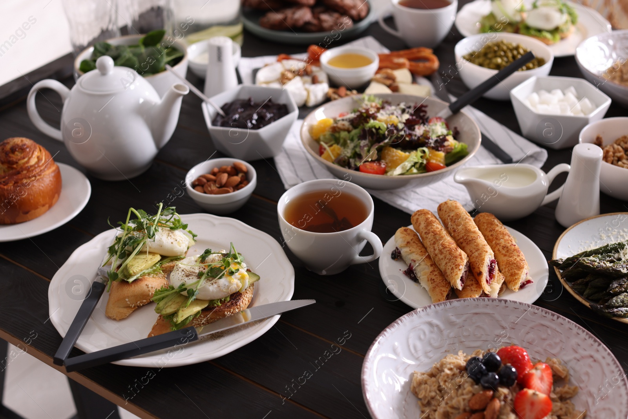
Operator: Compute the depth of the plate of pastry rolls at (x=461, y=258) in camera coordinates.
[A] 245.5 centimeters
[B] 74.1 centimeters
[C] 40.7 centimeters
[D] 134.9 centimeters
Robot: B
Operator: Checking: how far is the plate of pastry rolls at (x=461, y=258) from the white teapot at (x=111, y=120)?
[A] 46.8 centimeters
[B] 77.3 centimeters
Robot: A
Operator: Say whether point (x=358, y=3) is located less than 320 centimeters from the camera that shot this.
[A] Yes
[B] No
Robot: A
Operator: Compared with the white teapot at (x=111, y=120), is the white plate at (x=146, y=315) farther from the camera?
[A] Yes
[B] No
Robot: B
